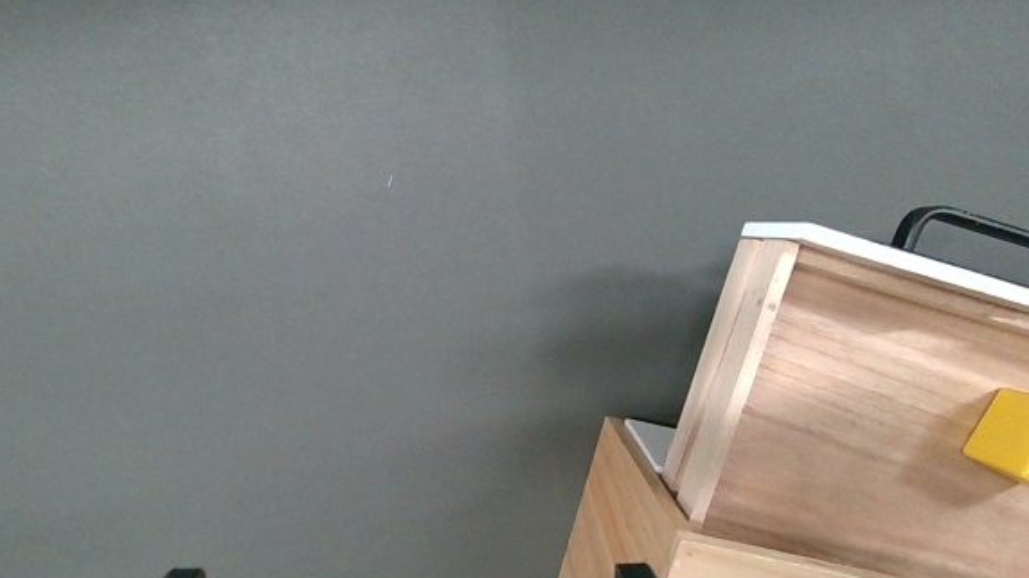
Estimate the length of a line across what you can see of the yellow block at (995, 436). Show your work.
Actual size ~ 4.6 cm
Edges: (995, 395), (995, 469)
Size in pixels = 469 - 395 = 74 px
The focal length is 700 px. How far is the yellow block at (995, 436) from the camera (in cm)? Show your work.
Depth = focal length * actual size / size in pixels = 700 * 4.6 / 74 = 43.5 cm
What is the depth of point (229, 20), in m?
0.506
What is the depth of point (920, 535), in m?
0.460
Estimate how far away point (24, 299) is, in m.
0.557
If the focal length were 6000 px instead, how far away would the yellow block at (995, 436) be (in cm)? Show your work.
Depth = focal length * actual size / size in pixels = 6000 * 4.6 / 74 = 373.0 cm
